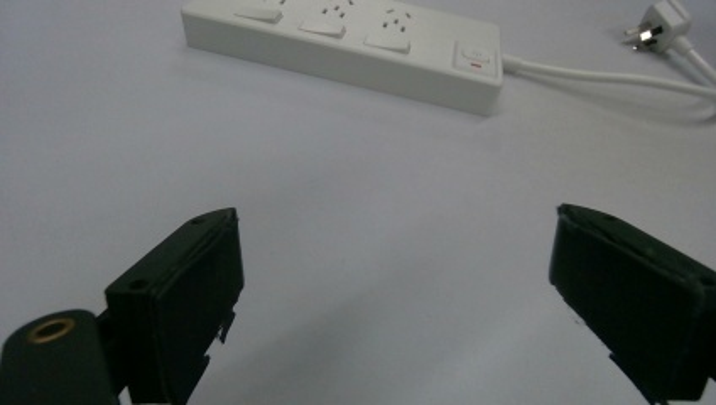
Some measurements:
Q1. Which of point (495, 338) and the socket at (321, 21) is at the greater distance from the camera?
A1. socket at (321, 21)

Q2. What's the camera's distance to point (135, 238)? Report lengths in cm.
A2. 15.8

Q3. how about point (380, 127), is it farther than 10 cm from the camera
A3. Yes

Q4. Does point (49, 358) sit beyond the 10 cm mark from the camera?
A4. No

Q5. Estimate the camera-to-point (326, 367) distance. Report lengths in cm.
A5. 13.4

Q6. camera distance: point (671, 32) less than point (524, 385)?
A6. No

